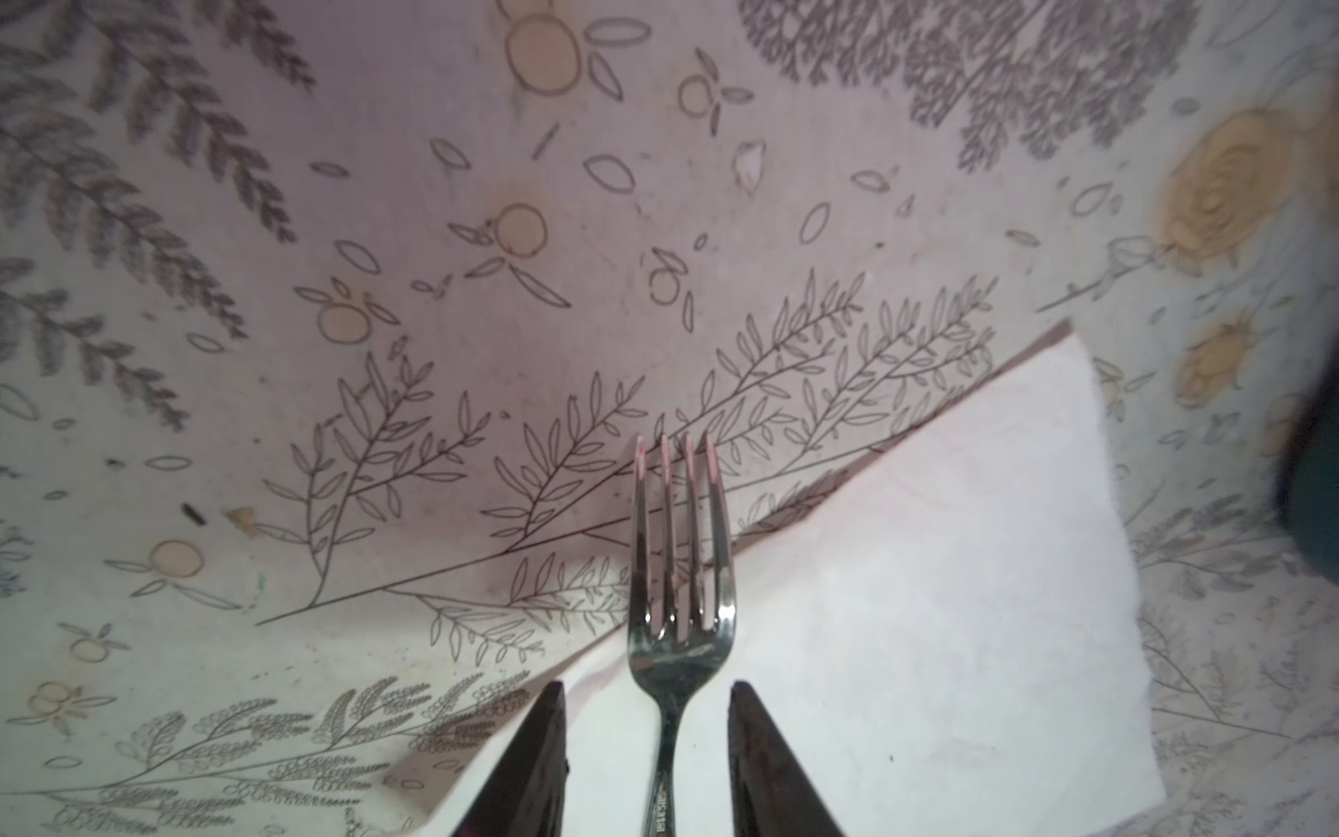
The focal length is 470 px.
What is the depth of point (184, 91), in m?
0.067
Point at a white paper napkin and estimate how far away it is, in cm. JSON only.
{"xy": [936, 655], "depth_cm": 13.1}
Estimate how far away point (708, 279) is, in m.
0.088
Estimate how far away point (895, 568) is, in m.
0.118
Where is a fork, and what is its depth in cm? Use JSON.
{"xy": [671, 664], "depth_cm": 10.2}
